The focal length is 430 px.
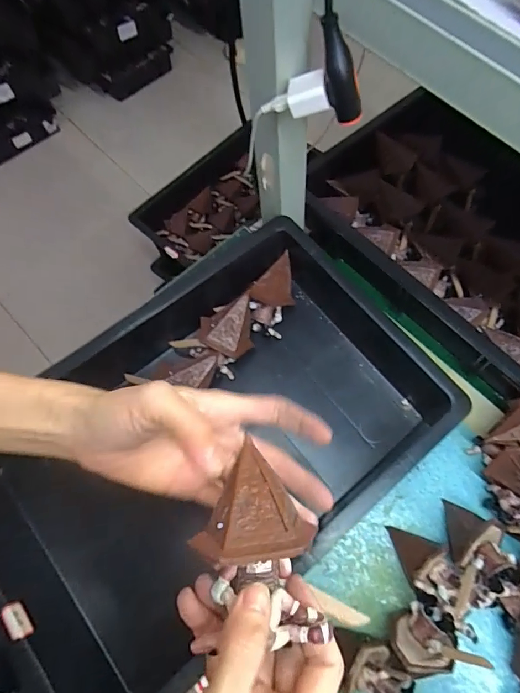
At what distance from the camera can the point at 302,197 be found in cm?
49.1

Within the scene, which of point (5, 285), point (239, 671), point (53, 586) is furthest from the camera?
point (5, 285)

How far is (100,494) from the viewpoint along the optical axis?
529 millimetres

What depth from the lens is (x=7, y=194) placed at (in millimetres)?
1612

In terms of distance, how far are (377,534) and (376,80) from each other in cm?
56.0

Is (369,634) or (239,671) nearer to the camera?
(239,671)

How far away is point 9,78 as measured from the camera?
1419 millimetres

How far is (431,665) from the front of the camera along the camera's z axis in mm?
374

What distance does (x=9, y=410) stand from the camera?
276mm

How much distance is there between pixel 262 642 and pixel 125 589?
14.64 inches

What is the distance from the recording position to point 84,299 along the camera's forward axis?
1.733 metres

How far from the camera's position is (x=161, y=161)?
1.657 metres

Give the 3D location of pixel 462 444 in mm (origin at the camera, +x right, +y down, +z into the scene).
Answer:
(248, 117, 488)

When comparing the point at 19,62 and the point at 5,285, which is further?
the point at 5,285

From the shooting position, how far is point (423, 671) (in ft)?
1.225

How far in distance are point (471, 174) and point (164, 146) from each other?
139.5 cm

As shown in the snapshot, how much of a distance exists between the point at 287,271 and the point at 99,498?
0.345 meters

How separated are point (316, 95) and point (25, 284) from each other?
5.284 ft

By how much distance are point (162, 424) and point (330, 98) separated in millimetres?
285

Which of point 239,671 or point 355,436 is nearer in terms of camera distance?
point 239,671

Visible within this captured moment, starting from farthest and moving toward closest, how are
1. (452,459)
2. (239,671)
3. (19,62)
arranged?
1. (19,62)
2. (452,459)
3. (239,671)

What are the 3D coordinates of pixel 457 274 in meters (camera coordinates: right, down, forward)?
(0.276, -0.099, 0.551)

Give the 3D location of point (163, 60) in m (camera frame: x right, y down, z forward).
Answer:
(-0.343, -1.077, 1.624)
